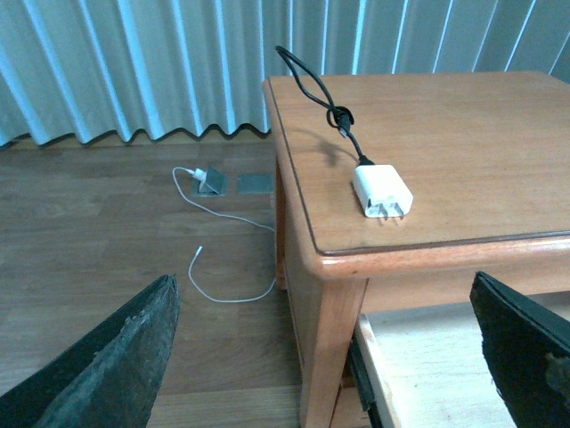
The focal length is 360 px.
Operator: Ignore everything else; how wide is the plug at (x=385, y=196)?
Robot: 4.6 centimeters
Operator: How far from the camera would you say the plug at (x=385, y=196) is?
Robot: 29.1 centimeters
